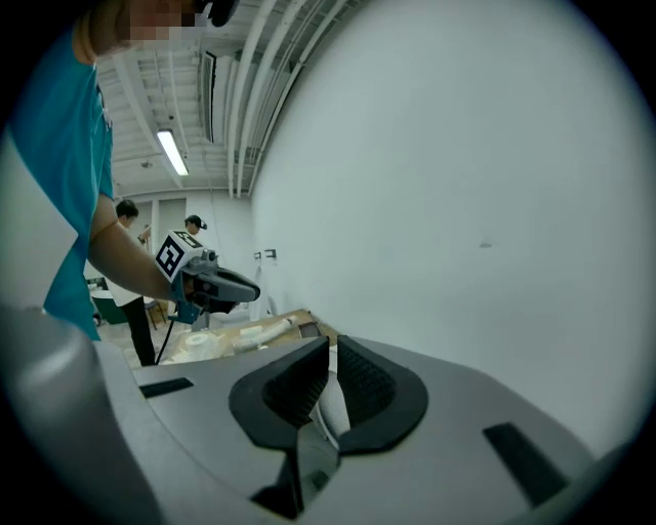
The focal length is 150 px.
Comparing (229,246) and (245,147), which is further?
(229,246)

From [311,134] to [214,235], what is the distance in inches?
126.05

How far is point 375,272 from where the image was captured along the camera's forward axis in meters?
0.52

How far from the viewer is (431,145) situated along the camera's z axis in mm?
297

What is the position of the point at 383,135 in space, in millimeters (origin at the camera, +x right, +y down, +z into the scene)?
(171, -408, 407)

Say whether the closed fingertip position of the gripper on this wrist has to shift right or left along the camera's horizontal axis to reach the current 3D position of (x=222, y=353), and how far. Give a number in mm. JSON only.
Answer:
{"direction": "left", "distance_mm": 468}

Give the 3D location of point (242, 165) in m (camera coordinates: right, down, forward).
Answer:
(-1.389, -1.496, 1.989)

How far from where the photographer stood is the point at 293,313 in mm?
1006

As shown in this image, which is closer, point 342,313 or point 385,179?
point 385,179

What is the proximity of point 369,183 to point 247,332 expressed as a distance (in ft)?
2.86

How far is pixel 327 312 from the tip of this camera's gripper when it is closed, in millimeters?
751

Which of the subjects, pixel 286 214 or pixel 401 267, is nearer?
pixel 401 267

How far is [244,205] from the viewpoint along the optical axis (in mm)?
3222

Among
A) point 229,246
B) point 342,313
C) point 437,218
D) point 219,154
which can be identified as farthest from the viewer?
point 229,246

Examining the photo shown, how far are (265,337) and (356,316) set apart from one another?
45.6 centimetres

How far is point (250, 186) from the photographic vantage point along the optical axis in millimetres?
2744

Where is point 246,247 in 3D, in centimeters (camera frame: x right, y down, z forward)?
(-189.0, -30.5, 318.0)

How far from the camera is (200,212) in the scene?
2747mm

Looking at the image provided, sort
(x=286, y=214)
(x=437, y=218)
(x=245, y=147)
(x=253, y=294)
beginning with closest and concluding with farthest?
(x=253, y=294) < (x=437, y=218) < (x=286, y=214) < (x=245, y=147)

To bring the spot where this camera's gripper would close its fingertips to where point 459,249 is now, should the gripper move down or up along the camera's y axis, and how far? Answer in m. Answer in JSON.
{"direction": "up", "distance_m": 0.079}

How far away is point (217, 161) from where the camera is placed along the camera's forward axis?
84.18 inches

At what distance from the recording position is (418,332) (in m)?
0.39

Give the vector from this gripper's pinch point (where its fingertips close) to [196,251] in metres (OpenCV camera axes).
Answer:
(-0.238, -0.070, 0.121)

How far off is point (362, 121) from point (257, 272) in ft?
3.97

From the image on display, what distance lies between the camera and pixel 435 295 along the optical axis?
34.5cm

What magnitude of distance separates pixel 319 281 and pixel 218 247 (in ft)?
10.34

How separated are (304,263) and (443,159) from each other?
0.88 metres
